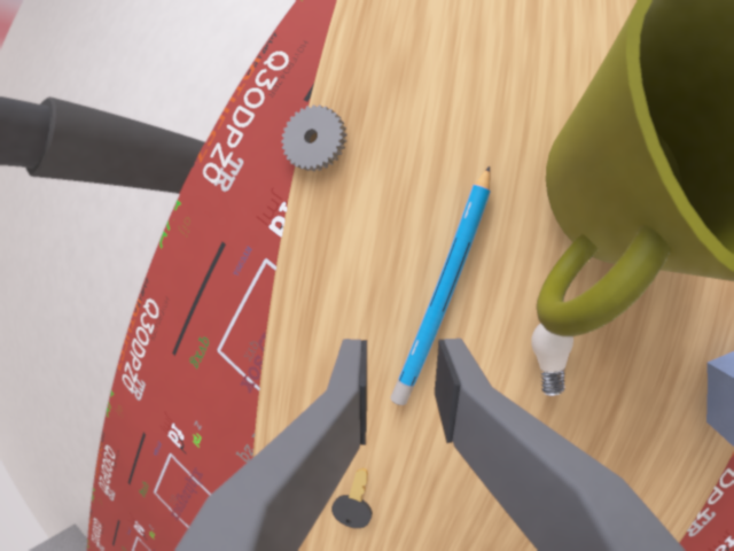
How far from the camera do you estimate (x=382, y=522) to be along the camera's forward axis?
198 mm

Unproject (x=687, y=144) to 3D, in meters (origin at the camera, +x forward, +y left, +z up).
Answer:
(0.117, -0.144, 0.059)

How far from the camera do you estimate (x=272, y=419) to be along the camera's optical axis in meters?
0.215

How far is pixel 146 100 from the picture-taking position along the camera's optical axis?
1.104 m

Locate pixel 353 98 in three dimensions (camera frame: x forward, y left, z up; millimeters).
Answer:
(184, 7, 95)

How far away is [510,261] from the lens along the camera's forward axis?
16.7cm

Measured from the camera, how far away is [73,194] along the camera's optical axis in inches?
50.60

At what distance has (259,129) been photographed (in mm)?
203

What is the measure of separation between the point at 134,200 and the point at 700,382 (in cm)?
145.8

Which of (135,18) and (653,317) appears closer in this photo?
(653,317)

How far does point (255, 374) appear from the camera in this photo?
21.6 cm

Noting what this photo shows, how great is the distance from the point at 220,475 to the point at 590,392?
25.1 centimetres

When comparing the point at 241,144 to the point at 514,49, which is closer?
the point at 514,49

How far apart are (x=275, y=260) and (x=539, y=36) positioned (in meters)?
0.190

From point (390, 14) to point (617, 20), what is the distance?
0.128m

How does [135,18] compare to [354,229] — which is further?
[135,18]

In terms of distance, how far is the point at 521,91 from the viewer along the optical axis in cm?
15.8
